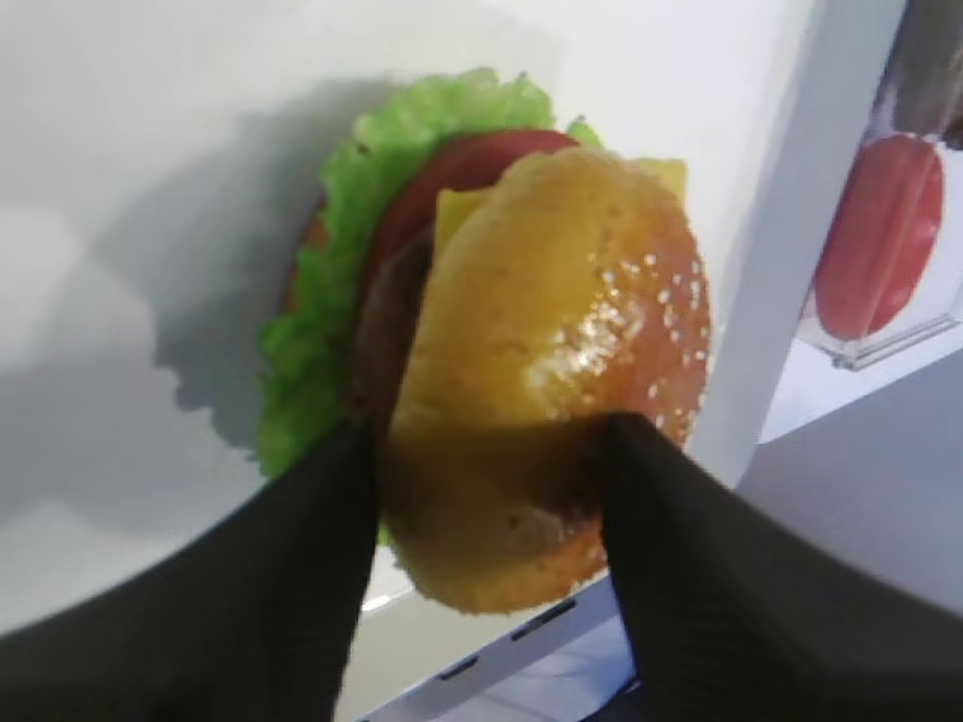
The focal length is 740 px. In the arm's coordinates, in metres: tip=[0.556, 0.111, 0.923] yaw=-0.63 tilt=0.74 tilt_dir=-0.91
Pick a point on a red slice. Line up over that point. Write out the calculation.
Red slice: at (884, 232)
Going straight down, the gripper lands at: (489, 496)
Error right in the image ≈ 0.217 m
Error up in the image ≈ -0.028 m, after correcting for the viewing angle (in raw pixels, the point is above the landing spot)
Image right, in the arm's axes = (cos(yaw), sin(yaw)) = (cos(-0.63), sin(-0.63)) = (0.808, -0.589)
Image up, in the arm's axes = (-sin(yaw), cos(yaw)) = (0.589, 0.808)
Move = error right × image right + error up × image up = 0.217 × (0.808, -0.589) + (-0.028) × (0.589, 0.808) = (0.159, -0.150) m
Goal = tip + move = (0.556, 0.111) + (0.159, -0.150) = (0.715, -0.039) m
Distance to move = √(0.159² + (-0.150)²) = 0.219 m
Lined up before moving (within 0.02 m)? 0.219 ≥ 0.02, so no
